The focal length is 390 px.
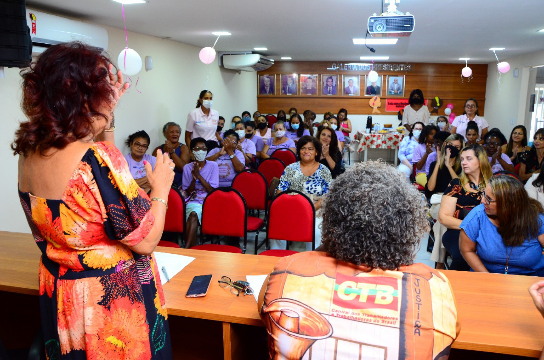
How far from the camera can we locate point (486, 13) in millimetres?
4543

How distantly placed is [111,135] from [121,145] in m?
4.51

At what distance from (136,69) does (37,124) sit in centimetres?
319

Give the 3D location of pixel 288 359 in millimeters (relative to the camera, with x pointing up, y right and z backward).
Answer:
(-500, 47, -1087)

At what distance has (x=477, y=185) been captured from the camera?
326 cm

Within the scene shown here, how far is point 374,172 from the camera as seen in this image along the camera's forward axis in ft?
3.88

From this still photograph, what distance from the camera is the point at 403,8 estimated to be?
14.2 feet

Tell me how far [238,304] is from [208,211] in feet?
5.79

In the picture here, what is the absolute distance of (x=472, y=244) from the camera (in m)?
2.47

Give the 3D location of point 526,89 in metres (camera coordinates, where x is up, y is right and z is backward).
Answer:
(2.09, 5.87, -8.98)

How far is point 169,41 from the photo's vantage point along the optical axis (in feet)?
22.7

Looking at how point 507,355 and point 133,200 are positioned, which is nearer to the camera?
point 133,200

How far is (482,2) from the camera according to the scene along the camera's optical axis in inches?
160

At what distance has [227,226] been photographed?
3301 millimetres

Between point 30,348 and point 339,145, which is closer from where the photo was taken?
point 30,348

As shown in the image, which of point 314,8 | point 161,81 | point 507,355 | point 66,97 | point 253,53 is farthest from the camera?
point 253,53

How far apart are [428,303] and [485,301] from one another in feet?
2.63

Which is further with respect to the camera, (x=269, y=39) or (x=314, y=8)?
(x=269, y=39)

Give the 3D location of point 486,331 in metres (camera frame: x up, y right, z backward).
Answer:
(-0.56, 0.79, -1.44)

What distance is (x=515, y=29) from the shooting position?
18.6 ft

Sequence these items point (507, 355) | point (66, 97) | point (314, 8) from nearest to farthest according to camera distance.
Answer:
point (66, 97) → point (507, 355) → point (314, 8)

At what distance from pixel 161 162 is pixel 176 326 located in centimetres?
119

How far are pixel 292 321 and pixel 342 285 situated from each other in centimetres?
17
